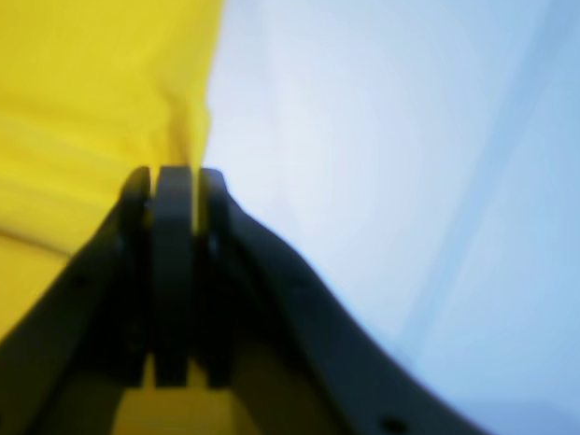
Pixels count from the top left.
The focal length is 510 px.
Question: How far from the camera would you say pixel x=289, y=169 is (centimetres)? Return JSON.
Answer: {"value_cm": 18}

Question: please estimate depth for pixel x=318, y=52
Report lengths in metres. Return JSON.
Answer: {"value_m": 0.19}

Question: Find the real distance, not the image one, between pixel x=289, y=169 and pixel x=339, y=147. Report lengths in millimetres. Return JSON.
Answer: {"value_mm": 19}

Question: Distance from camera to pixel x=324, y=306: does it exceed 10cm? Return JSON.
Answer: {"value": false}

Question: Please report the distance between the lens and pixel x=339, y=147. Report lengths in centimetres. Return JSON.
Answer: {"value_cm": 19}

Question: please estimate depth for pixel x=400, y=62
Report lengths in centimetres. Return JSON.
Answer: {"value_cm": 19}

